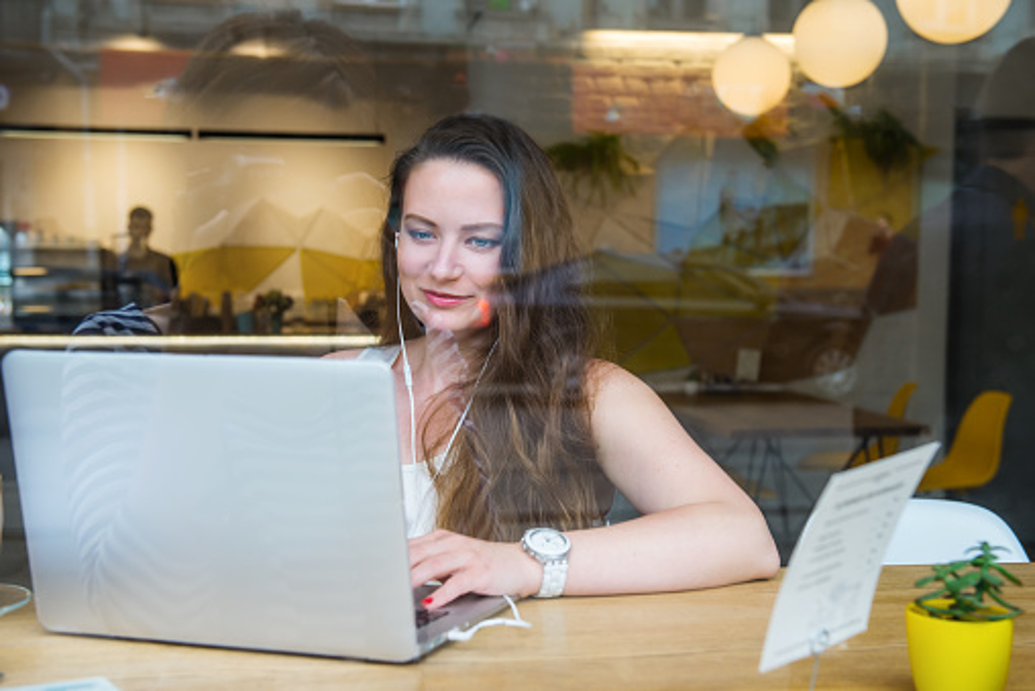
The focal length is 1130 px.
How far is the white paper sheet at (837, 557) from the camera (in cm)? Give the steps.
Endpoints: (938, 442), (759, 671)
True size: about 21.6 cm
Size in the image = sqrt((938 - 759)^2 + (671 - 442)^2) = 291 px
Distance from the camera = focal length * true size / size in the image = 1130 * 21.6 / 291 = 83.9 cm
